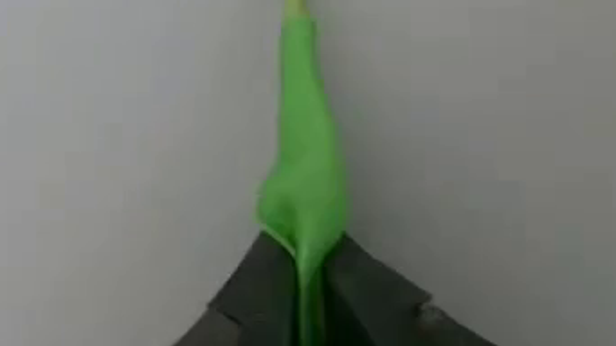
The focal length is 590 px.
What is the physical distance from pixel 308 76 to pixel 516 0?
0.040 metres

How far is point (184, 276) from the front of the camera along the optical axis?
108 mm

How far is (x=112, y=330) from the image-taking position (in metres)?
0.107

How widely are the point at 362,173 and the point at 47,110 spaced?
0.213 ft

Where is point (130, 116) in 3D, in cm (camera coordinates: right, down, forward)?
(-3.6, -1.1, 11.3)

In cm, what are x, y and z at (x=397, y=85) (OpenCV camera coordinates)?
(1.6, -1.6, 11.0)

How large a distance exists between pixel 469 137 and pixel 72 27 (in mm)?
82

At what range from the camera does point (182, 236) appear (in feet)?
0.358

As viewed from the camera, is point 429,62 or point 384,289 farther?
point 429,62

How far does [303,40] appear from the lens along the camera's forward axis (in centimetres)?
11.0

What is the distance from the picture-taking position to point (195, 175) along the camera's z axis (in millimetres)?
111

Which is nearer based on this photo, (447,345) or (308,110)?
(447,345)

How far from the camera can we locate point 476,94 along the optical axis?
109 mm

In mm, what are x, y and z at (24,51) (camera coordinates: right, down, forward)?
(-60, -26, 118)

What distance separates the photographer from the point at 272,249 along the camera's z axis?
0.311 feet

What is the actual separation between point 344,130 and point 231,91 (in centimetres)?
2.3

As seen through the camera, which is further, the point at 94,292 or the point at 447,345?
the point at 94,292

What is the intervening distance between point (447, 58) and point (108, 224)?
0.071m

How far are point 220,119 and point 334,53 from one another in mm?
25

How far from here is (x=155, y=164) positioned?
0.366ft

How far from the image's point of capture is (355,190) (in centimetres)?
10.8
